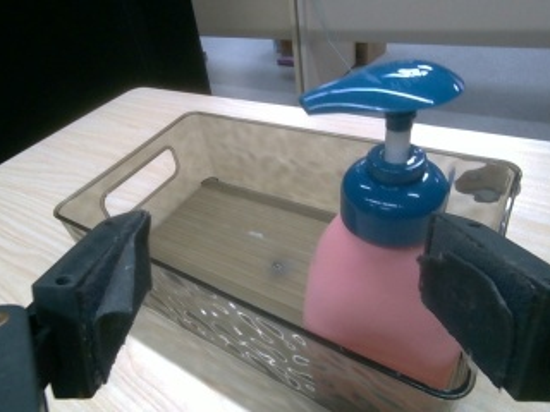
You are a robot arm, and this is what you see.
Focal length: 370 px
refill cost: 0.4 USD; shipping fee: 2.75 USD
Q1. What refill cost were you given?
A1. 0.4 USD

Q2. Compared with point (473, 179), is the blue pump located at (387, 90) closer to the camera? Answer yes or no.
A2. Yes.

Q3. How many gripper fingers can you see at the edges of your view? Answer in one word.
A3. Two

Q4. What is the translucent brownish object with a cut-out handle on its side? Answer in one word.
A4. Basket

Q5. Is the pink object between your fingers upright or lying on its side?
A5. It is upright

